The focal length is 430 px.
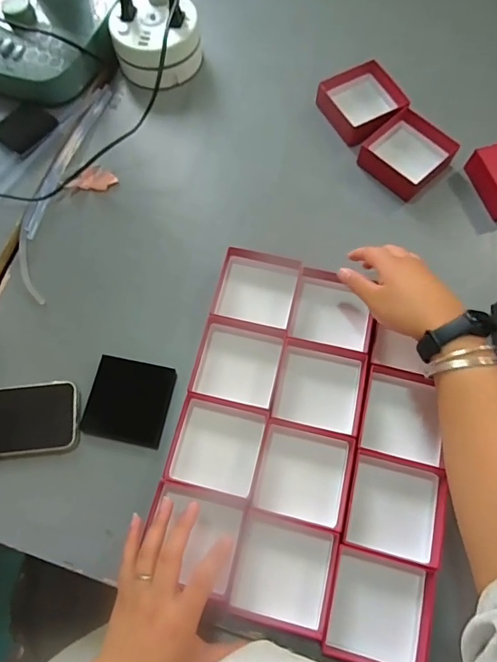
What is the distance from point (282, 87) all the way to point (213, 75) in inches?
4.13

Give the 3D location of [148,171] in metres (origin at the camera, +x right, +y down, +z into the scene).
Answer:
(-0.137, -0.218, 0.598)

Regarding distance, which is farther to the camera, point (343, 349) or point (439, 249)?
point (439, 249)

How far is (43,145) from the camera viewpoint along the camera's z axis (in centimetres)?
59.5

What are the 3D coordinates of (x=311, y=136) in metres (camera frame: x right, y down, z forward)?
(0.087, -0.268, 0.607)

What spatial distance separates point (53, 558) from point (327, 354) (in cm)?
35.1

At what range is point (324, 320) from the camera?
504mm

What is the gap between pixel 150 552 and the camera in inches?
14.45

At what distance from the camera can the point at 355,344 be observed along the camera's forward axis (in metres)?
0.49

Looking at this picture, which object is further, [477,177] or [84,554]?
[477,177]

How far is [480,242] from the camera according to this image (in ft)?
1.76

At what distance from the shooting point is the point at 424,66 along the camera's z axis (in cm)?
65.4

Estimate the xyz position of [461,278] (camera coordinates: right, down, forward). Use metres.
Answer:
(0.254, -0.062, 0.524)

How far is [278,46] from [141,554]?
2.242 feet

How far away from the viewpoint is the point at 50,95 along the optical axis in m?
0.60

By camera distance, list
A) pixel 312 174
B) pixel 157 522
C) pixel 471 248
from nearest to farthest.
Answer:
pixel 157 522
pixel 471 248
pixel 312 174

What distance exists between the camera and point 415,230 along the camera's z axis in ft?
1.80

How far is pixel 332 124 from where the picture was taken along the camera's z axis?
1.923 ft

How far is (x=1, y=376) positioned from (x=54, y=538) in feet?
0.61

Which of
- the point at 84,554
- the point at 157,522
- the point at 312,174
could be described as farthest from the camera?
the point at 312,174

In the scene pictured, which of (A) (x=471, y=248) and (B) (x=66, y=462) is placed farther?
(A) (x=471, y=248)

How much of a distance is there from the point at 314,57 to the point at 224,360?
1.549 ft

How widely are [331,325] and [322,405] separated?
92 mm
